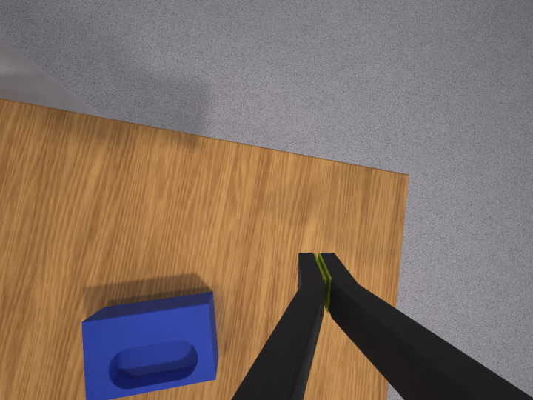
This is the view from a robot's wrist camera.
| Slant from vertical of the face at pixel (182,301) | 0° |
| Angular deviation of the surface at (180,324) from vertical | 90° |
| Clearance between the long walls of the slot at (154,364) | 2.9 centimeters |
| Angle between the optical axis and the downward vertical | 8° |
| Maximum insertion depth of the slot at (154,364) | 1.3 centimeters |
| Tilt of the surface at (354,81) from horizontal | 0° |
